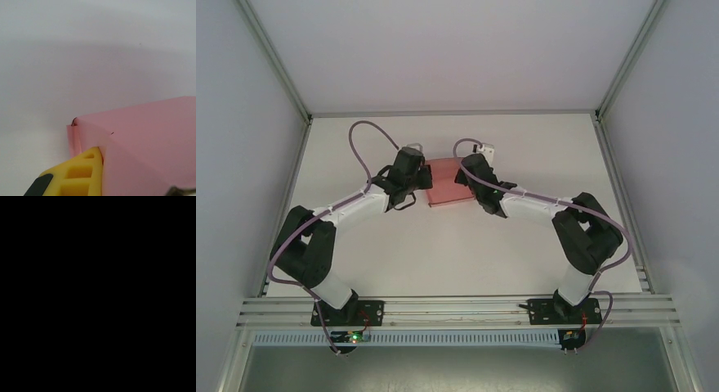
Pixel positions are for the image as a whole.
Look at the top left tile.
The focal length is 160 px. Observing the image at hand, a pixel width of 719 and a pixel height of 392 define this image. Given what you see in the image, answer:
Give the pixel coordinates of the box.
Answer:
(170,139)

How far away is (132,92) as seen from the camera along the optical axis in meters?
0.25

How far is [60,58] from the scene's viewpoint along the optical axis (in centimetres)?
23.4

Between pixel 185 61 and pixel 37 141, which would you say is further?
pixel 185 61

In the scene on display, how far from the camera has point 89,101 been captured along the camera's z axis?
8.92 inches

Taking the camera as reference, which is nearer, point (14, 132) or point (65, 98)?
point (14, 132)

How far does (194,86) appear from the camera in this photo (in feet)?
0.97

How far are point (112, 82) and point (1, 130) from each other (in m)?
0.16

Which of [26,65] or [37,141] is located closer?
[37,141]

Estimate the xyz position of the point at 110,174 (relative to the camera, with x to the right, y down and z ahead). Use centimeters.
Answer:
(0.5, 3.1, 6.4)

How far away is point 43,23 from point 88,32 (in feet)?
0.23

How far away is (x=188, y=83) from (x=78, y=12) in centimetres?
23.7

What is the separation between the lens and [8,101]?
0.20m

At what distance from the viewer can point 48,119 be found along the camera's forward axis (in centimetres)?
20.4

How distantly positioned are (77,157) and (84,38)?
218 millimetres

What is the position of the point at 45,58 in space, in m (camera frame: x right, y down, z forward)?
(-0.074, -0.055, 0.228)

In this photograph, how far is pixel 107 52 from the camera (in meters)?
0.26

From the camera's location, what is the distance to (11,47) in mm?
219
